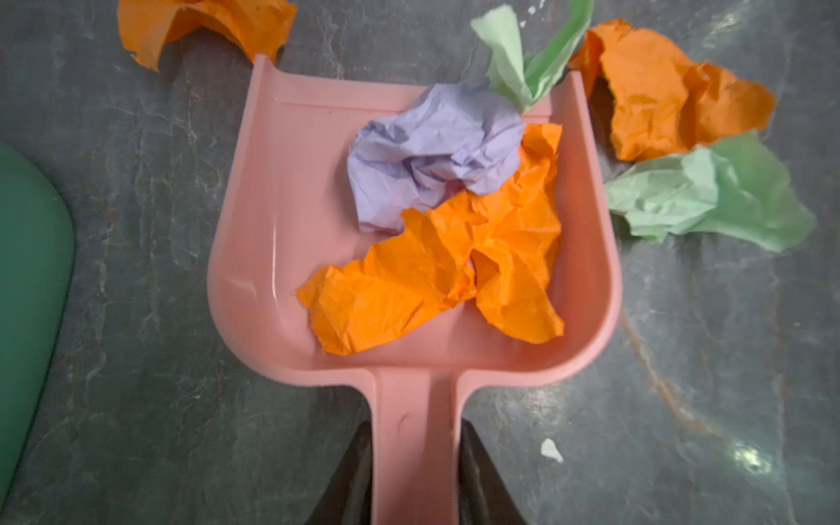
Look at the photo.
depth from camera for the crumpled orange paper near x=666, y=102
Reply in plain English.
Close to 13.3 cm.
